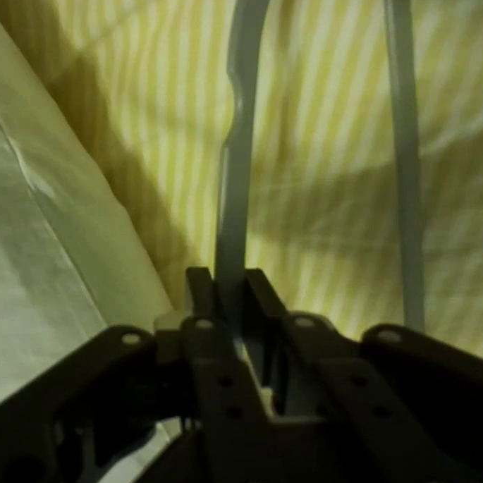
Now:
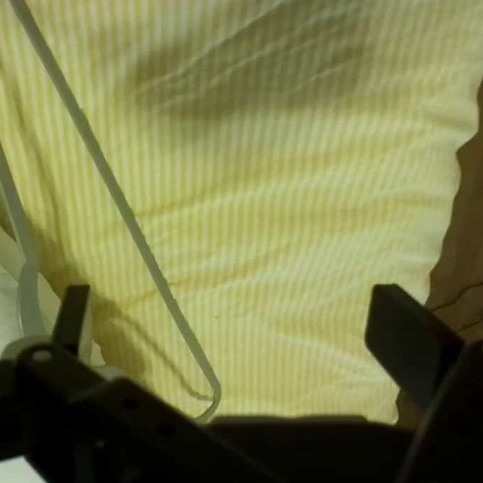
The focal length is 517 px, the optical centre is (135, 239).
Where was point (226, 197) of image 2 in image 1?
out of view
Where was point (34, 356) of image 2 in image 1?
on the gripper
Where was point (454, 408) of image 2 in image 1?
on the gripper
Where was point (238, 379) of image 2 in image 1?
out of view
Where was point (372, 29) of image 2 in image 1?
out of view
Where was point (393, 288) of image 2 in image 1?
on the gripper
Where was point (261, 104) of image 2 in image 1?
out of view
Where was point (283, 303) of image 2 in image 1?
out of view
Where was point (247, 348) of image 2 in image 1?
out of view
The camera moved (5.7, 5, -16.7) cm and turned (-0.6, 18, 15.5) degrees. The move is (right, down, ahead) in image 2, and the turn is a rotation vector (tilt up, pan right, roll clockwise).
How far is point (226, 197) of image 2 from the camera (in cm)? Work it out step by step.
Same point in image 1: out of view, so can't triangulate
Depth by eye ≈ 40.7 cm
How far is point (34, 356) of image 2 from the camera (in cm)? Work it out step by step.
Same point in image 1: it moves with the camera, so can't triangulate
Depth by eye ≈ 11.4 cm
